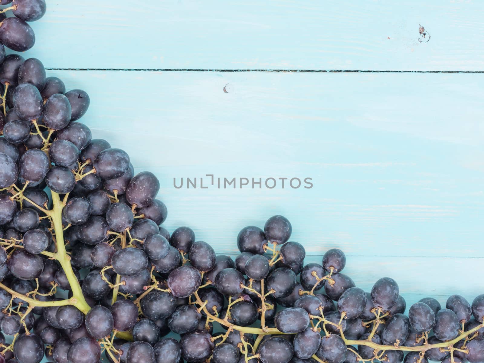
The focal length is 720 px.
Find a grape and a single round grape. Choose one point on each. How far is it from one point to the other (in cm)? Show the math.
Grape: at (25, 265), depth: about 46.5 cm
Single round grape: at (129, 261), depth: about 46.0 cm
Gap across the image: about 6.8 cm
Depth gap = 46.5 - 46.0 = 0.5 cm
Straight-line distance = sqrt(gap across the image^2 + depth gap^2) = sqrt(6.8^2 + 0.5^2) = 6.8 cm
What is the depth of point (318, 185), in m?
0.518
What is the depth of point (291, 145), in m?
0.518
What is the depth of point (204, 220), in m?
0.518
